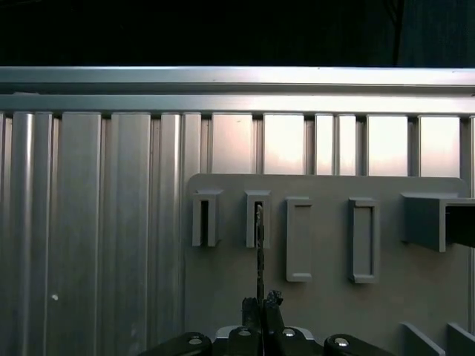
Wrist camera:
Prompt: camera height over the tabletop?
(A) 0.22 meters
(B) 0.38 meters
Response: A

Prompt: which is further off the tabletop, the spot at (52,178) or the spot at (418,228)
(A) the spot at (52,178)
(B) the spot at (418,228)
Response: B

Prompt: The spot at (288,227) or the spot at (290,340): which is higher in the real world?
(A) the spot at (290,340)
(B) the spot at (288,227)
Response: A

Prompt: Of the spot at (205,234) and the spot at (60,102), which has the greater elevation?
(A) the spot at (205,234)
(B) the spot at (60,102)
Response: A

